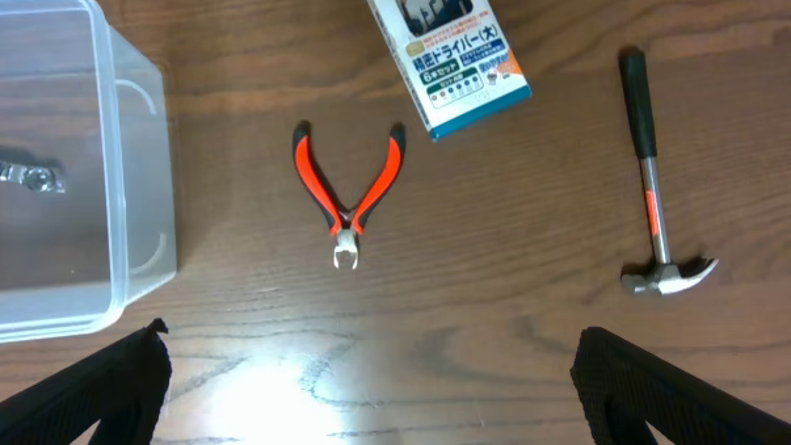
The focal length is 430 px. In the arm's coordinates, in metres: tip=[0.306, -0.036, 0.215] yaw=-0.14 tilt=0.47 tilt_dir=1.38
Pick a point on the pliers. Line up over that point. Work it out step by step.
Pliers: pixel (346, 226)
Spot straight below the gripper: (360, 266)
Error right in the image ≈ -0.010 m
Error up in the image ≈ 0.031 m
Image right, in the arm's axes = (cos(yaw), sin(yaw)) = (cos(-0.14), sin(-0.14)) = (0.990, -0.140)
Image up, in the arm's axes = (-sin(yaw), cos(yaw)) = (0.140, 0.990)
Move = error right · image right + error up · image up = -0.010 · (0.990, -0.140) + 0.031 · (0.140, 0.990) = (-0.006, 0.032) m
Goal = tip + move = (0.306, -0.036) + (-0.006, 0.032) = (0.300, -0.004) m
Length of the move = √((-0.006)² + 0.032²) = 0.033 m
Lined up before moving (within 0.02 m)? 0.033 ≥ 0.02, so no
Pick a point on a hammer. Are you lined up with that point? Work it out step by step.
Hammer: pixel (667, 280)
Spot straight below the gripper: (360, 266)
Error right in the image ≈ 0.224 m
Error up in the image ≈ -0.009 m
Image right, in the arm's axes = (cos(yaw), sin(yaw)) = (cos(-0.14), sin(-0.14)) = (0.990, -0.140)
Image up, in the arm's axes = (-sin(yaw), cos(yaw)) = (0.140, 0.990)
Move = error right · image right + error up · image up = 0.224 · (0.990, -0.140) + (-0.009) · (0.140, 0.990) = (0.221, -0.040) m
Goal = tip + move = (0.306, -0.036) + (0.221, -0.040) = (0.527, -0.076) m
Length of the move = √(0.221² + (-0.040)²) = 0.225 m
Lined up (within 0.02 m)? 0.225 ≥ 0.02, so no
